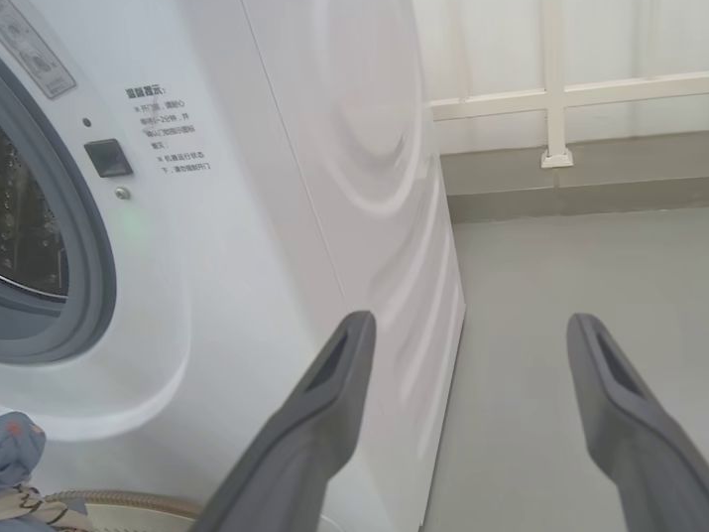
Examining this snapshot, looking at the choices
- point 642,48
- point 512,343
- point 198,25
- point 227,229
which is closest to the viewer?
point 198,25

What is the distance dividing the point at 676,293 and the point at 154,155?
77.7cm

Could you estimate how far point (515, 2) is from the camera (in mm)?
999

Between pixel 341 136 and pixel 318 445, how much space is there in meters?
0.33

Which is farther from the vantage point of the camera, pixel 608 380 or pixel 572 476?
pixel 572 476

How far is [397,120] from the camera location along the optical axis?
510 millimetres

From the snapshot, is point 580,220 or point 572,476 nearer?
point 572,476

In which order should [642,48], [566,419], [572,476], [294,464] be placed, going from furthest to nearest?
[642,48], [566,419], [572,476], [294,464]

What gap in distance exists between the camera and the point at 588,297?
77.7 cm

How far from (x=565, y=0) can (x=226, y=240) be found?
99.4 centimetres

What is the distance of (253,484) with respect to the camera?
0.221ft

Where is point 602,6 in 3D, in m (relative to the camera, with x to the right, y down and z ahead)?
(0.508, -0.544, 0.945)

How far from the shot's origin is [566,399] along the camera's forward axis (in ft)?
2.04

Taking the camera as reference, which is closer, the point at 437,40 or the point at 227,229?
the point at 227,229

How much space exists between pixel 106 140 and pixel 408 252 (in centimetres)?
29.7

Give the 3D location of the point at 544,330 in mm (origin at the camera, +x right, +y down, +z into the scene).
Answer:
(304, 103, 743)

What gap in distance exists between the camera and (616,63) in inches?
38.92

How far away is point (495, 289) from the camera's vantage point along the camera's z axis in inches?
34.32

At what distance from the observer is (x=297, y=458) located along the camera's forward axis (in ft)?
0.24

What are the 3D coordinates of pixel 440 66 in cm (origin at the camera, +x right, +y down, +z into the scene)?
(19.7, -46.2, 112.3)

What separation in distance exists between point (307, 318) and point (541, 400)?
44.3 cm

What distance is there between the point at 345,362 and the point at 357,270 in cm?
30.8

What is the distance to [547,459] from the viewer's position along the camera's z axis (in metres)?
0.56
